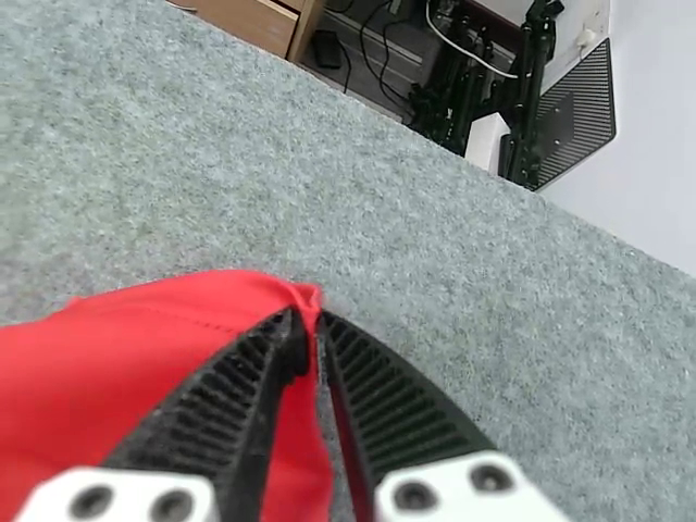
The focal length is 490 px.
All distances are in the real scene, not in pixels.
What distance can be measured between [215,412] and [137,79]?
16.6 cm

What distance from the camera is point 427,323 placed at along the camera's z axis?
0.21m

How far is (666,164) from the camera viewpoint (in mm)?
657

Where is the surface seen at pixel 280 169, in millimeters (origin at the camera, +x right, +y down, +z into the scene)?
(-28, -38, 216)

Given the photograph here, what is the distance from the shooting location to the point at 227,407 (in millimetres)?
98

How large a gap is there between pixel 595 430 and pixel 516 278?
0.246ft

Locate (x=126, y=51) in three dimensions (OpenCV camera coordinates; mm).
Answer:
(-93, -88, 213)

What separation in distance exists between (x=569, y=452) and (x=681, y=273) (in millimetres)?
135

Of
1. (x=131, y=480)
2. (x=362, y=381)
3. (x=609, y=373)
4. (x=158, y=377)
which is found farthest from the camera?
(x=609, y=373)

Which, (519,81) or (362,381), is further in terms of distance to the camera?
(519,81)

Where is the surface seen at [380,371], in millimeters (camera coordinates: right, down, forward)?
(8, 26, 112)

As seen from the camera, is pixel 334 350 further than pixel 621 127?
No

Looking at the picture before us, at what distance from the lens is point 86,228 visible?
18.1cm

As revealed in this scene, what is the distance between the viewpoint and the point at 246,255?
0.644 ft

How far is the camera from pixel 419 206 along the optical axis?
0.768ft

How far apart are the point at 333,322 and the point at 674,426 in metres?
0.20

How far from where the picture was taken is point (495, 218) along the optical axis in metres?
0.25

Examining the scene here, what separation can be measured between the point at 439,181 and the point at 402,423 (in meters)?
0.17

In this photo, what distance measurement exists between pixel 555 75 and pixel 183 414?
1123 millimetres

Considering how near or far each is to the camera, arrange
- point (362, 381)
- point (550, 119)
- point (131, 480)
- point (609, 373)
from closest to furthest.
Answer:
point (131, 480) < point (362, 381) < point (609, 373) < point (550, 119)

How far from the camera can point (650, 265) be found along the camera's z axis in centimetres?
27.2

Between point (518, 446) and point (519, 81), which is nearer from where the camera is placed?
point (518, 446)

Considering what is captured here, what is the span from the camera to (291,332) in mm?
131
